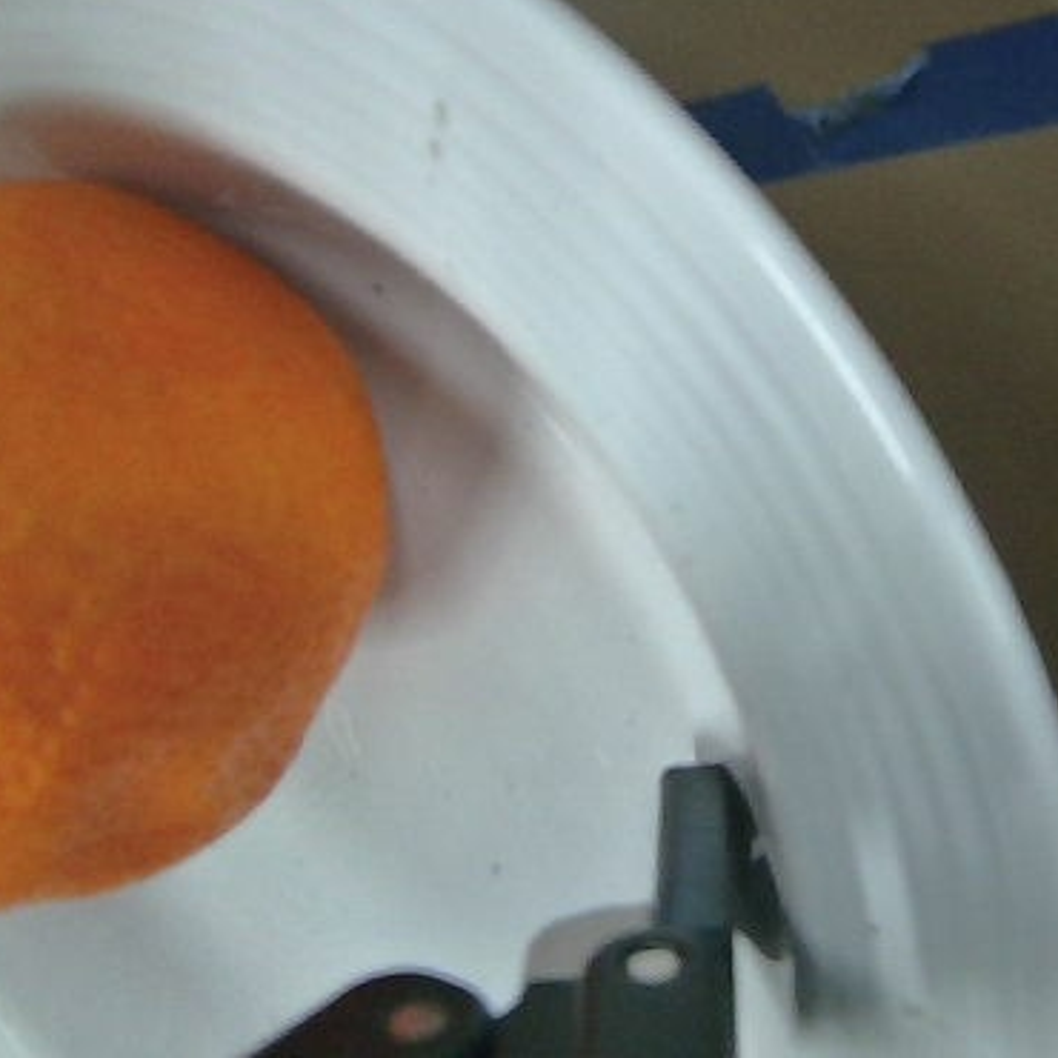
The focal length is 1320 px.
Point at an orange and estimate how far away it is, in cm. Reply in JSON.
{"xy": [84, 470], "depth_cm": 12.1}
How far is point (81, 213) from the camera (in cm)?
13.7
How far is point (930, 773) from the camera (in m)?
0.11
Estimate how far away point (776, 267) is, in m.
0.10
